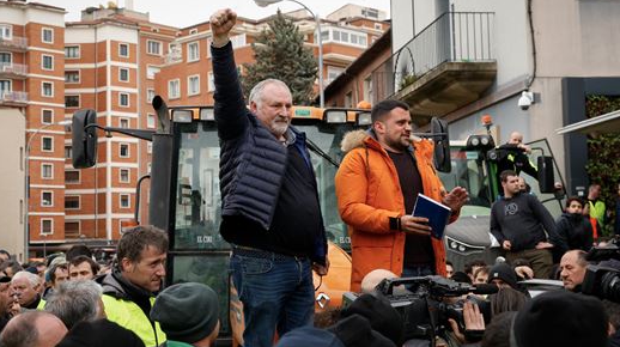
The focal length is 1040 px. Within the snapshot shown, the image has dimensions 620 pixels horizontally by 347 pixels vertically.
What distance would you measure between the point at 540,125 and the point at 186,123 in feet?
32.9

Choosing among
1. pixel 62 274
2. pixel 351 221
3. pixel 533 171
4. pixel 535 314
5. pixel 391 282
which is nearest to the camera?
pixel 535 314

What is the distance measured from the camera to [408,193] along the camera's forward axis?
709cm

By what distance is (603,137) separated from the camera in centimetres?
1865

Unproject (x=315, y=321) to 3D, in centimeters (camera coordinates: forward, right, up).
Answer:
(609, 3, -87)

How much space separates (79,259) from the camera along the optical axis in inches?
394

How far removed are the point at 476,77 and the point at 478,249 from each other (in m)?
8.61

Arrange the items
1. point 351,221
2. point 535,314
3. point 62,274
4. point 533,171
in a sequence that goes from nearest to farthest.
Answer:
point 535,314
point 351,221
point 62,274
point 533,171

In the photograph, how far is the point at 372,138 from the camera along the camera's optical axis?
23.0 ft

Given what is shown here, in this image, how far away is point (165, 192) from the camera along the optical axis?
10.5 metres

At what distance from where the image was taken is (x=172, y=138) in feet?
35.5

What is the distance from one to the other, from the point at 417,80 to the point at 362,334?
66.9 ft

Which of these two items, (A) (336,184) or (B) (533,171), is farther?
(B) (533,171)

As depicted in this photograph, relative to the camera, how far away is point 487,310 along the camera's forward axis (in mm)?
5251

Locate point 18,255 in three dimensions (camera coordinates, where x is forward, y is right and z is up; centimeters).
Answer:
(6547, -1833, -516)

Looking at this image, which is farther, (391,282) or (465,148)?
(465,148)

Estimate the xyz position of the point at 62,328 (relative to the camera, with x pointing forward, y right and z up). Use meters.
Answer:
(4.69, -1.11, -0.70)

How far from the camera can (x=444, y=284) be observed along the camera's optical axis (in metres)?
5.20

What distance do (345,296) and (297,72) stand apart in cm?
4386

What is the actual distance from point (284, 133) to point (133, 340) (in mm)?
2746

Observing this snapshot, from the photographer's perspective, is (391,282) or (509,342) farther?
(391,282)

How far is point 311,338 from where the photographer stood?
324cm

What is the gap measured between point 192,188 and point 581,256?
478cm
